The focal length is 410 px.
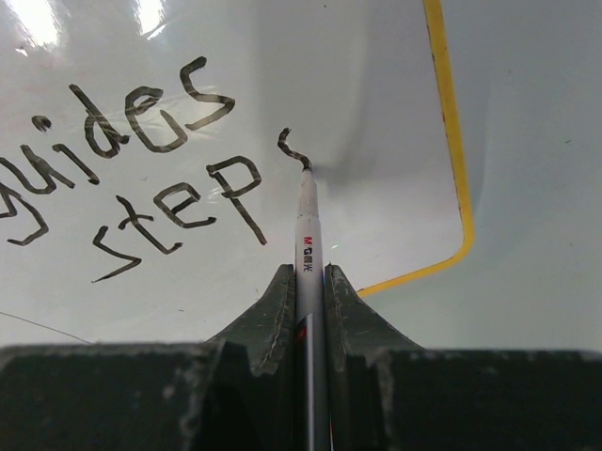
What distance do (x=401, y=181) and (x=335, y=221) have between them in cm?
3.6

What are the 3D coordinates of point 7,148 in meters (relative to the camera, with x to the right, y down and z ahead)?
(-0.112, -0.029, 0.157)

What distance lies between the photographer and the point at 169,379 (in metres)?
0.03

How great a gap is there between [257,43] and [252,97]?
0.02 meters

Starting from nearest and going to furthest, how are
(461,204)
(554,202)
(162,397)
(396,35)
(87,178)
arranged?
1. (162,397)
2. (396,35)
3. (87,178)
4. (461,204)
5. (554,202)

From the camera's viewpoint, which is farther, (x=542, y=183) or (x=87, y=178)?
(x=542, y=183)

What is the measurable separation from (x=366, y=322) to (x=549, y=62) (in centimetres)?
24.6

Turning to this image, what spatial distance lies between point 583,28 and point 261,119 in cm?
22.7

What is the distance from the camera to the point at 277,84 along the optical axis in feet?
0.49

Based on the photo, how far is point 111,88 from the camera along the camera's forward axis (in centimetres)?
14.6

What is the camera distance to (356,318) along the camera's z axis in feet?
0.30

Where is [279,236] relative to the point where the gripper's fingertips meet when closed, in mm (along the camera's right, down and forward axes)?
(-15, -12, 49)

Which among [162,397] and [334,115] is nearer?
[162,397]

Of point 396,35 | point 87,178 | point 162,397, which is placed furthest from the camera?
point 87,178

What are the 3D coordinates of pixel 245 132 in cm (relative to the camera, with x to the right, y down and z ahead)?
(-2.2, -3.7, 16.1)

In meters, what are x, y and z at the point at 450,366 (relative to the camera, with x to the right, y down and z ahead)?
(0.012, 0.012, 0.033)

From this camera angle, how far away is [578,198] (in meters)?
0.23

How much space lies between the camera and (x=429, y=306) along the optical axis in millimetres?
245

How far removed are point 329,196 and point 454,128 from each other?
0.06m

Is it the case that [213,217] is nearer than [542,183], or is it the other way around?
[213,217]

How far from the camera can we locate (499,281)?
0.24 m

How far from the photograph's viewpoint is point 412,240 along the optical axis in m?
0.20

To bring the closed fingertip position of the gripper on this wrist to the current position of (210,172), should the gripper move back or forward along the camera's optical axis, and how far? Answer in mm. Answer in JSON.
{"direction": "forward", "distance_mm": 23}

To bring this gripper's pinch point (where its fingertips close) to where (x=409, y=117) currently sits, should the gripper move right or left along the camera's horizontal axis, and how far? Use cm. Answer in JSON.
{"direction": "right", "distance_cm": 4.0}

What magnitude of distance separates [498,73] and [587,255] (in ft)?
0.41

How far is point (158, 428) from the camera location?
3.1 cm

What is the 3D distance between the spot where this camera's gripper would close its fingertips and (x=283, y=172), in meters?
0.05
